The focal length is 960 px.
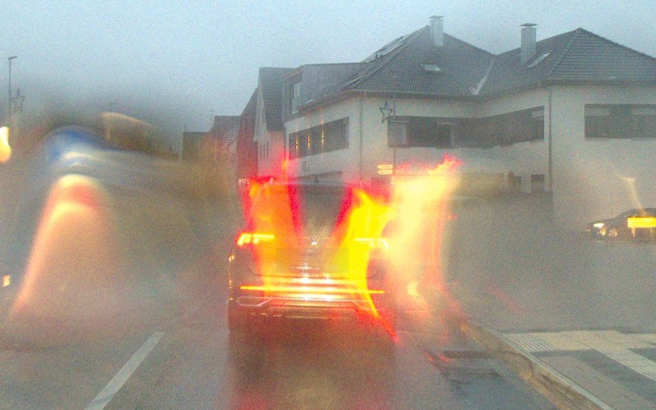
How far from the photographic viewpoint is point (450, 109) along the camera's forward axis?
5643 centimetres

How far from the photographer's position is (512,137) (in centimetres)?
5431

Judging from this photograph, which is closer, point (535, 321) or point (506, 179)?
point (535, 321)

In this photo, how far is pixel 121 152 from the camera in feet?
35.6

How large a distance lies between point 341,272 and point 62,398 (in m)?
3.23

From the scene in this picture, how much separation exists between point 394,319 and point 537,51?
156 ft

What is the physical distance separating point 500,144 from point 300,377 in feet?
153

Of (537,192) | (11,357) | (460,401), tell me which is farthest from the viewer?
(537,192)

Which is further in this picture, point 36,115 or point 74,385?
point 36,115

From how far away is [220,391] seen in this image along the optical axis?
295 inches

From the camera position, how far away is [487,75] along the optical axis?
59087 millimetres

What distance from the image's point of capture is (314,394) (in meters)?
9.40

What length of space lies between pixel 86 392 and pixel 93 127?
4166 millimetres

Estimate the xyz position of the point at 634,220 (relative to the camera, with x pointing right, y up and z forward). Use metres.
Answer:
(12.26, -0.61, 38.51)

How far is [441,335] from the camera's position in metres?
10.7

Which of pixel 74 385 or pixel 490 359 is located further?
pixel 490 359

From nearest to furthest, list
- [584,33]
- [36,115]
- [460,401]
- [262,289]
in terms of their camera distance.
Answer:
[460,401] < [262,289] < [36,115] < [584,33]

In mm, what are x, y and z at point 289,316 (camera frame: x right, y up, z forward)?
(-378, -1043, 9446)

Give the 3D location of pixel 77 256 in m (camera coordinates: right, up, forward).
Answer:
(-2.78, -0.54, 10.69)

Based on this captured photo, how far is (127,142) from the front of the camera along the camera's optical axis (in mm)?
10917

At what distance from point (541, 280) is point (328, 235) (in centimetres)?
756

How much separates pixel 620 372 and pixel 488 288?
7.74 metres

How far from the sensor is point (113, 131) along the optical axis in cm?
1082
